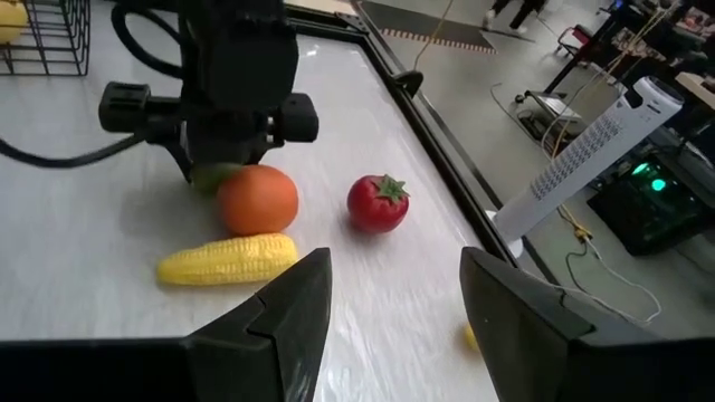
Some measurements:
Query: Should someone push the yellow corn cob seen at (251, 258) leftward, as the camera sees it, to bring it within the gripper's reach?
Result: no
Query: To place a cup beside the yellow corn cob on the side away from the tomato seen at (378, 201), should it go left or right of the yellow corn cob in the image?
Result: left
